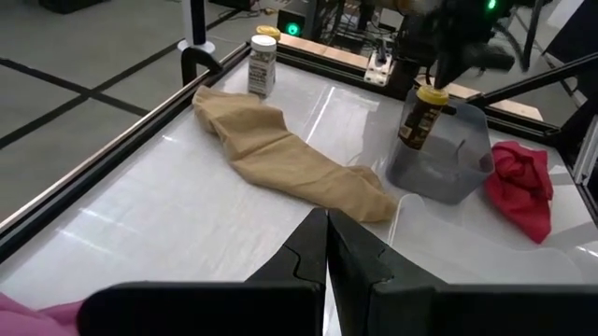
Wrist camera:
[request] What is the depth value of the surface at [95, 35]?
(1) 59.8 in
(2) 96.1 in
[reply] 2
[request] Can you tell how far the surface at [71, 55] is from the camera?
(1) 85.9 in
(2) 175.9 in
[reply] 1
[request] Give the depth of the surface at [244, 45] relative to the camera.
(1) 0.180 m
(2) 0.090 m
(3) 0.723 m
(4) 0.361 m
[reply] 3
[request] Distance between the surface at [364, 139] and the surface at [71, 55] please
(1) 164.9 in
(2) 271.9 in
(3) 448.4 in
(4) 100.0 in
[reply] 4
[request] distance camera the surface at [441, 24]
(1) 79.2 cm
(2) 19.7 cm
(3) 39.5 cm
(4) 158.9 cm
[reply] 3
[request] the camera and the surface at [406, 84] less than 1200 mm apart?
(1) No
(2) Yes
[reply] 2
